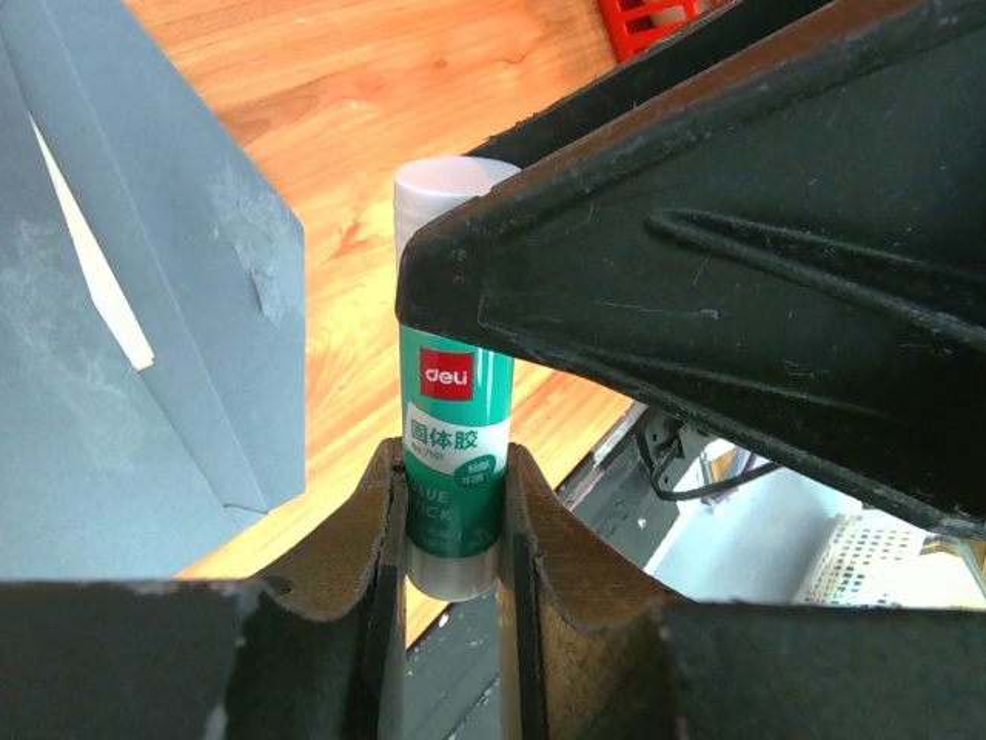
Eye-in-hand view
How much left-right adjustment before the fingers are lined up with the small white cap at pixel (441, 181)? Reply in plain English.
The lateral move that lines the hand up with the small white cap at pixel (441, 181) is 2 mm to the left.
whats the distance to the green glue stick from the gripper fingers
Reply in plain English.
The distance from the fingertips to the green glue stick is 48 mm.
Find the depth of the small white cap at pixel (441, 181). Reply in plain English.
From the lens, the small white cap at pixel (441, 181) is about 95 mm away.
